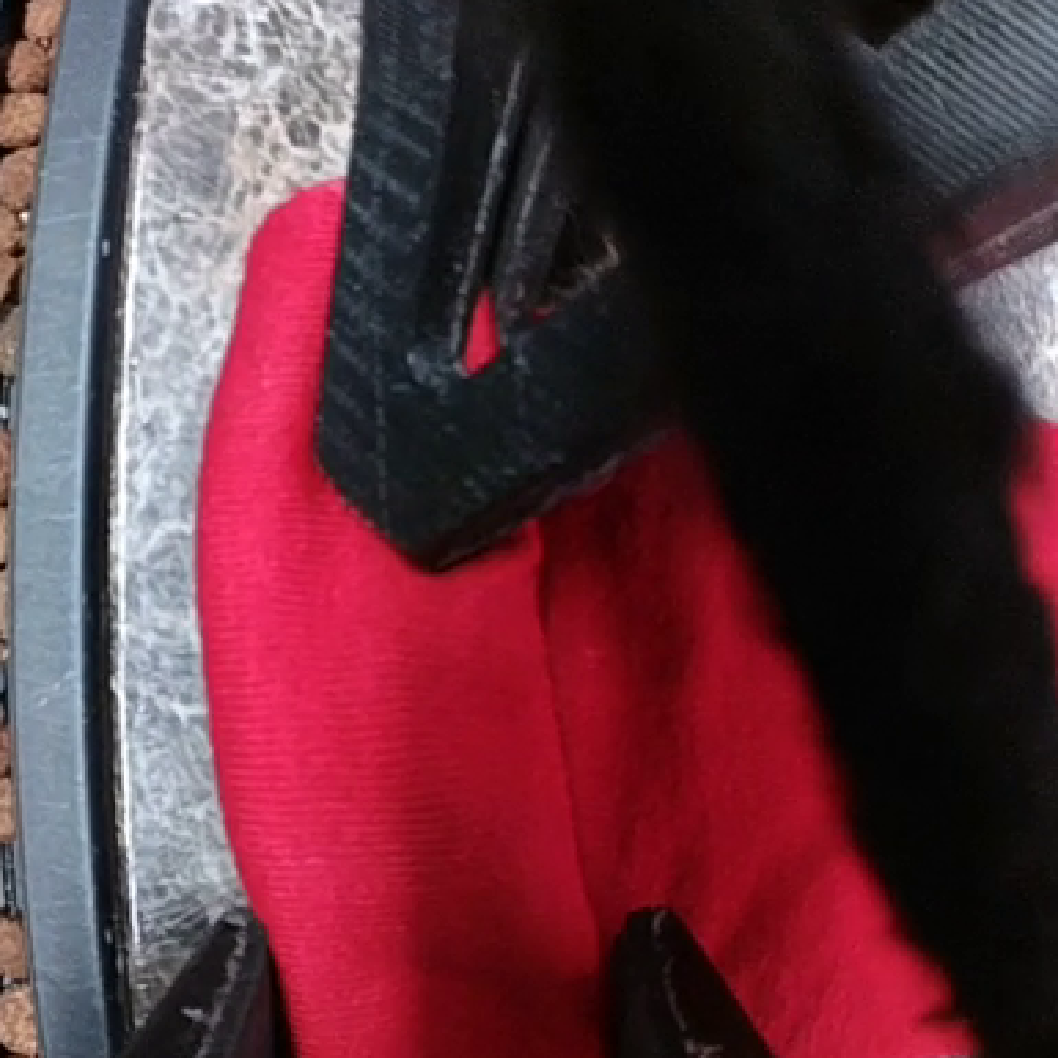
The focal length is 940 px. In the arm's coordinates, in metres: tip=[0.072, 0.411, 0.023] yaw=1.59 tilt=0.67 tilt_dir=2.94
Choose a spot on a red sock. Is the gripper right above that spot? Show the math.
Red sock: at (518, 748)
Where the gripper would land: (452, 964)
Error right in the image: about 0.006 m
Error up in the image: about 0.020 m
Image right, in the arm's axes = (cos(yaw), sin(yaw)) = (cos(1.59), sin(1.59)) = (-0.019, 1.000)
Image up, in the arm's axes = (-sin(yaw), cos(yaw)) = (-1.000, -0.019)
Move = error right * image right + error up * image up = 0.006 * (-0.019, 1.000) + 0.020 * (-1.000, -0.019) = (-0.020, 0.006) m
New position = tip + move = (0.072, 0.411) + (-0.020, 0.006) = (0.052, 0.417) m
Length of the move = sqrt((-0.020)^2 + 0.006^2) = 0.021 m
Lined up (within 0.02 m)? 0.021 >= 0.02, so no
